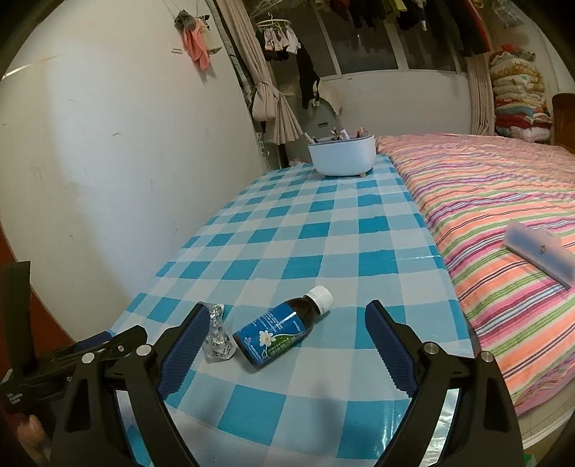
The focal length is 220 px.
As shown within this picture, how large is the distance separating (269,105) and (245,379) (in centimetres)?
162.4

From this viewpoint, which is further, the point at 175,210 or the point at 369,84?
the point at 369,84

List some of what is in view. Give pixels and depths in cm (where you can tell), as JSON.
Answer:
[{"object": "striped bed", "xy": [485, 216]}, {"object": "bottle", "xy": [284, 329], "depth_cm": 20.4}, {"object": "wrapper", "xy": [217, 338], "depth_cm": 24.0}, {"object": "flat pale case", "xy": [539, 248]}]

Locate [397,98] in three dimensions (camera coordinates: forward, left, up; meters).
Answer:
(1.851, -1.230, 1.642)

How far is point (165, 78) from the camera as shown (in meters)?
0.64

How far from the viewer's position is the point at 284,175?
0.87 meters

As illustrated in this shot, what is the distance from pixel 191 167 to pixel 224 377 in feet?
2.87

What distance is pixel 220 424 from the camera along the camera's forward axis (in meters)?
0.15

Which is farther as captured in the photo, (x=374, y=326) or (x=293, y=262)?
(x=293, y=262)

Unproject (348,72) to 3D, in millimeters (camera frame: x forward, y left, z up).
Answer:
(1837, -671, 1908)

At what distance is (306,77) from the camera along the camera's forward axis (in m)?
1.40

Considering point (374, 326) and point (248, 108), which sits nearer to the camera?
point (374, 326)

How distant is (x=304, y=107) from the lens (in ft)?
5.15

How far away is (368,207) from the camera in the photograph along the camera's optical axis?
1.464 feet

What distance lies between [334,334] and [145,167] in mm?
769

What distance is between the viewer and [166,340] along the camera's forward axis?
0.255ft

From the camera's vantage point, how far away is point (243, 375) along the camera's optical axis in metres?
0.20

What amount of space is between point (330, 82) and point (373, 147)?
2.04 meters
